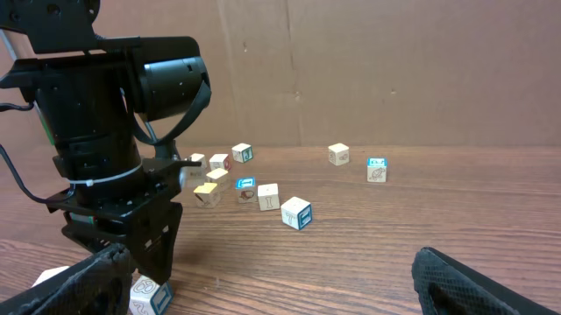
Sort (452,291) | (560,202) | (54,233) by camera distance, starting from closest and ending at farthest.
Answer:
(452,291) < (560,202) < (54,233)

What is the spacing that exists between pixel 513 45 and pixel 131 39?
566 mm

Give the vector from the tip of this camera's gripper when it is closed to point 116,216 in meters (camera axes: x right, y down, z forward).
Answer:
(-0.121, 0.010, 0.116)

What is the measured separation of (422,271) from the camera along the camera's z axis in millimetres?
90

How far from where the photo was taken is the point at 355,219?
0.397 metres

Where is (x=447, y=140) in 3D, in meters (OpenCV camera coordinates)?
(0.337, -0.032, 0.562)

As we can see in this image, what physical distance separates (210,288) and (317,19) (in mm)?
481

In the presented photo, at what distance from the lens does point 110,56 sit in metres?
0.219

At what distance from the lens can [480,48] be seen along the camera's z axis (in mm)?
478

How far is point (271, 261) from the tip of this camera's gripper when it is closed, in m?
0.267

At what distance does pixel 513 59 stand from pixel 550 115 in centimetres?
12.5

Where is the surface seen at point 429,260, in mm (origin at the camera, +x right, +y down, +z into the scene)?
(46, 32, 86)

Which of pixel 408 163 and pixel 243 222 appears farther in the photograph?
pixel 408 163

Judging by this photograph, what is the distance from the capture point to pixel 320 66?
56.7 centimetres

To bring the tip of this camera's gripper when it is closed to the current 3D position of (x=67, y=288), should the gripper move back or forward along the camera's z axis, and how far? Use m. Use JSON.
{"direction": "back", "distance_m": 0.028}

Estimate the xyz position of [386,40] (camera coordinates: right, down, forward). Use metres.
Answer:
(0.196, -0.210, 0.514)

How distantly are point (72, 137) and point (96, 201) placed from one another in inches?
2.12

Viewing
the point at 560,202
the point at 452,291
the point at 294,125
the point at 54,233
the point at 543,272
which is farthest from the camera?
the point at 294,125

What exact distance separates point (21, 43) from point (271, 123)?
0.765 m

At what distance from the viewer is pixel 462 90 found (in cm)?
51.5

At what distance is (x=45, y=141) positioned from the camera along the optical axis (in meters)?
0.967

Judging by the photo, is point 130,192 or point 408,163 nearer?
point 130,192

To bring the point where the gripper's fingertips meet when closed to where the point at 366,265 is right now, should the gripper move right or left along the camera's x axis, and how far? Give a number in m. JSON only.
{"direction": "right", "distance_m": 0.100}

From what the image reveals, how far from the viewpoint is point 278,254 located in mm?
354

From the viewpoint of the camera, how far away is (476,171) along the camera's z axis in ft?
1.535

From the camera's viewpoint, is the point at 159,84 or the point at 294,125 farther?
the point at 294,125

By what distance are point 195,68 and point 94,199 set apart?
134mm
